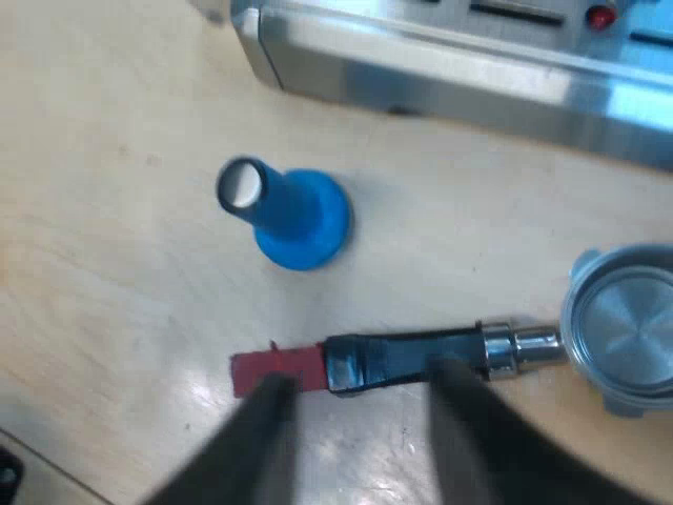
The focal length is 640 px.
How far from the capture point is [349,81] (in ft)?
0.959

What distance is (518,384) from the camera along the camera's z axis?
27.6cm

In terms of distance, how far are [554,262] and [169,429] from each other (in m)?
0.206

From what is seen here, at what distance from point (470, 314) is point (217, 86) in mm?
186

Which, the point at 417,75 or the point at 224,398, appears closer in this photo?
the point at 417,75

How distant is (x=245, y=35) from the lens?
0.289m

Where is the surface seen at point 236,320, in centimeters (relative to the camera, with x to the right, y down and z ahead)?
(-5.6, 2.9, 32.8)

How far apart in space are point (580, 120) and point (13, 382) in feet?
1.078

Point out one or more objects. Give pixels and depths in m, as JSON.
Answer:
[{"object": "blue tamper", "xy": [292, 219], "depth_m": 0.282}]

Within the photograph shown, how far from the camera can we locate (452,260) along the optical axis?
0.294m

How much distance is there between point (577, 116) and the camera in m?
0.240

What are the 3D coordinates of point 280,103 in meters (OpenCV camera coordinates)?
(-0.035, -0.084, 0.338)

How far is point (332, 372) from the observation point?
0.904ft

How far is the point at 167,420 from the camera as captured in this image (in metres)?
0.333

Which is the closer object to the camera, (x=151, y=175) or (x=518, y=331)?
(x=518, y=331)

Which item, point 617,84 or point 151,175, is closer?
point 617,84

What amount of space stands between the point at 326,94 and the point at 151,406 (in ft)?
0.603

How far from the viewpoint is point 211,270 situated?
338 millimetres
